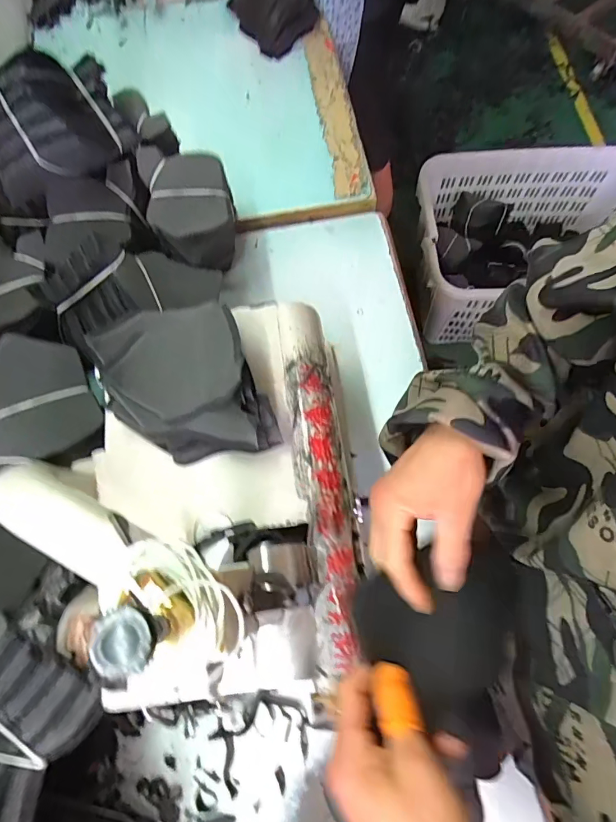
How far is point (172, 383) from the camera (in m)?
0.360
